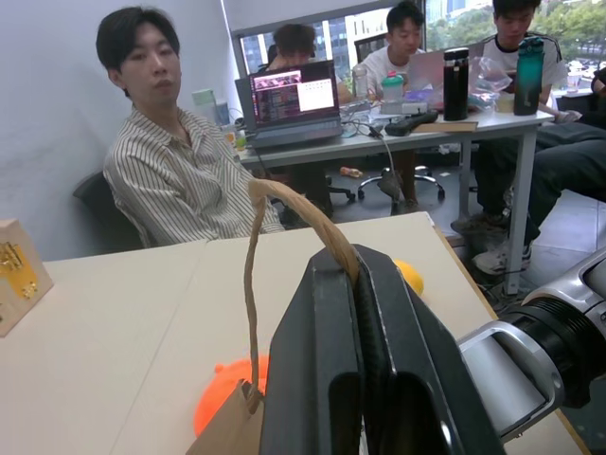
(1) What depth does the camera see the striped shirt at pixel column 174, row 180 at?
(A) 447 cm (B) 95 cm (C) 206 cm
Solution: (B) 95 cm
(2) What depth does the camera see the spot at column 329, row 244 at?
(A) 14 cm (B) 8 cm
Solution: (B) 8 cm
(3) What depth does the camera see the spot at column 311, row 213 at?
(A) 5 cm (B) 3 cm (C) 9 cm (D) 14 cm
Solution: (C) 9 cm
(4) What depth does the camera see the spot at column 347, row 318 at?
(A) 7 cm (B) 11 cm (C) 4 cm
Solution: (A) 7 cm
